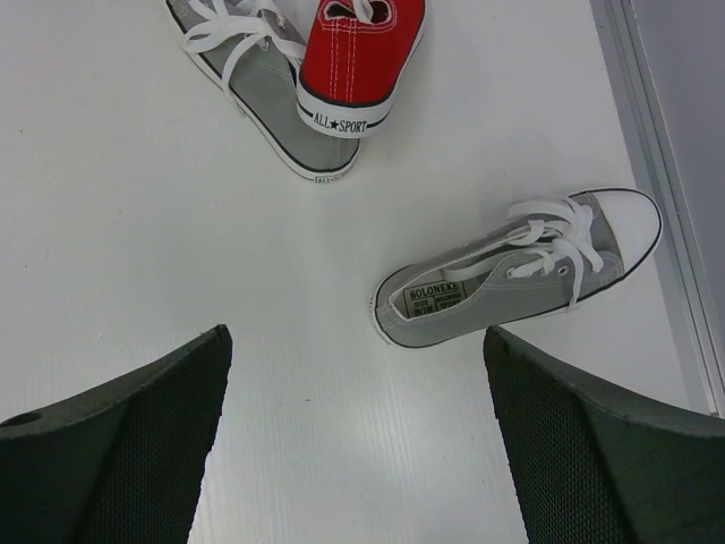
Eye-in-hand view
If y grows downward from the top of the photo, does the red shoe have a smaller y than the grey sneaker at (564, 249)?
yes

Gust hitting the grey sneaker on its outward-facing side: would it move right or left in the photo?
left

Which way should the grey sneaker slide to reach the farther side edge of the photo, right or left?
left

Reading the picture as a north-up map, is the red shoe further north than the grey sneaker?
yes

